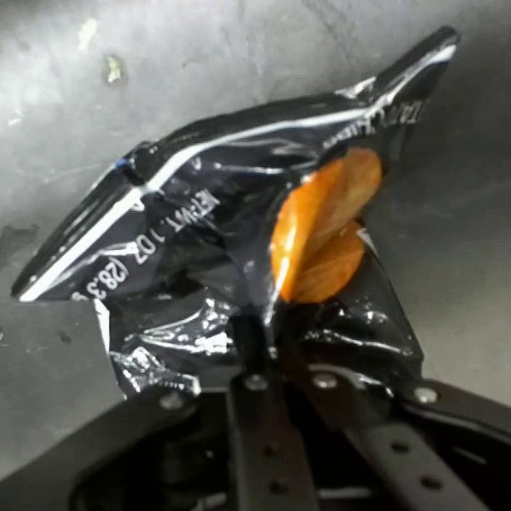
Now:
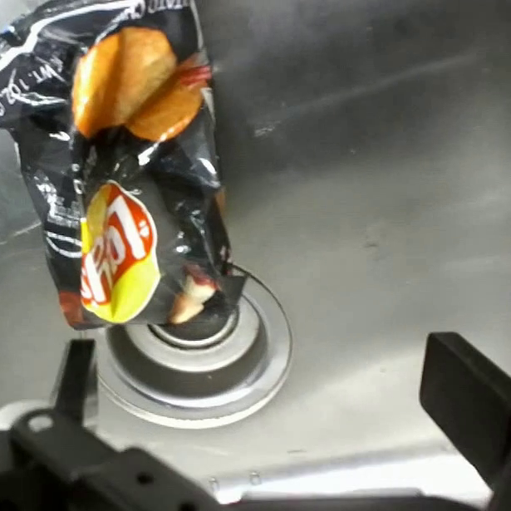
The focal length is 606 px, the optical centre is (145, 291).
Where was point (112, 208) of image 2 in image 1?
hidden
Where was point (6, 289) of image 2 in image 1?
hidden
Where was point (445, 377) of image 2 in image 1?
on the gripper
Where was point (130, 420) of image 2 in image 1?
out of view
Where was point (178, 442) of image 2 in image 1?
out of view
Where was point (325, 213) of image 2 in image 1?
out of view
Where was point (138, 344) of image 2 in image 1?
out of view
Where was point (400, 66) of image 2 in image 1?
out of view
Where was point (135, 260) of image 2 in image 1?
hidden
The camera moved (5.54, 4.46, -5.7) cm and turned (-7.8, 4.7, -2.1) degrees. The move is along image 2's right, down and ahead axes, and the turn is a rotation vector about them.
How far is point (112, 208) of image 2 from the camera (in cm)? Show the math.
Match in image 1: hidden, so can't triangulate
Depth by eye ≈ 25.2 cm
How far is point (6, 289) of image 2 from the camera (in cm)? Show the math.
Match in image 1: hidden, so can't triangulate
Depth by eye ≈ 32.6 cm
